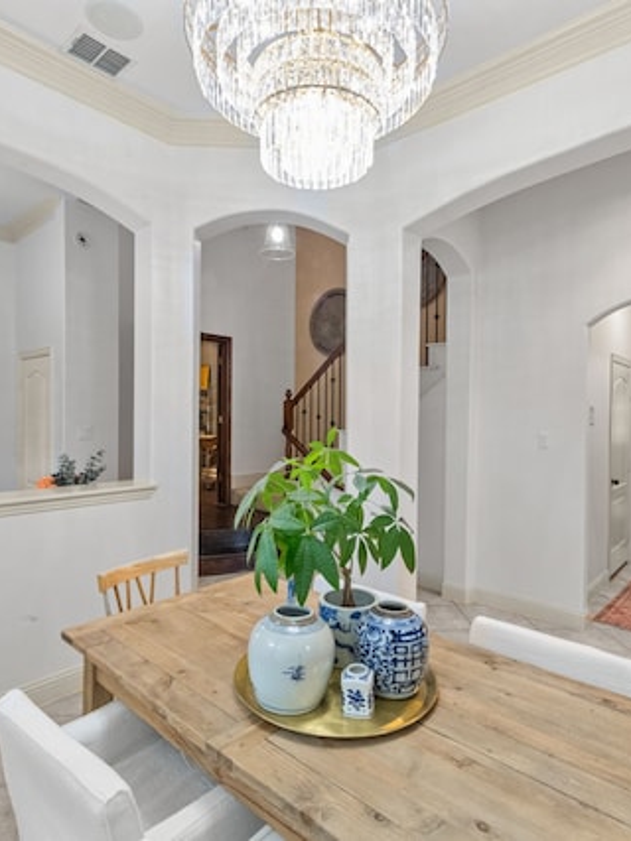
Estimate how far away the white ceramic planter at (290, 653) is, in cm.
122.2
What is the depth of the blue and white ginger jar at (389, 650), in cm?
128.0
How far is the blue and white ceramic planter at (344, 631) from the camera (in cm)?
140.2
